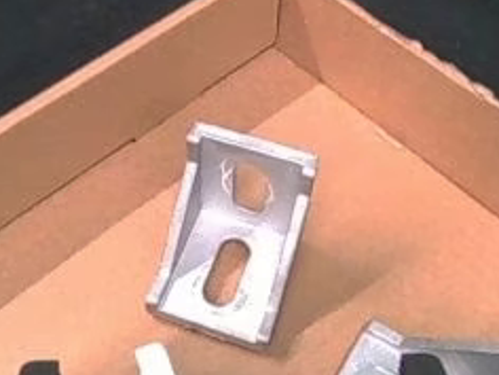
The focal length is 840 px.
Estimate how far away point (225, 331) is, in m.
0.226
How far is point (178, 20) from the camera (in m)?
0.258
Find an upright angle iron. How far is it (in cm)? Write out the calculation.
Location: (229, 236)
Edge pixels: (208, 331), (257, 138)
Apparent span = √((257 - 208)² + (331 - 138)²) = 199 px
Physical span ≈ 5.5 cm
Distance from the camera = focal length · physical span / apparent span = 840 · 5.5 / 199 = 23.2 cm
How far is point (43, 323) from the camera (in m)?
0.236
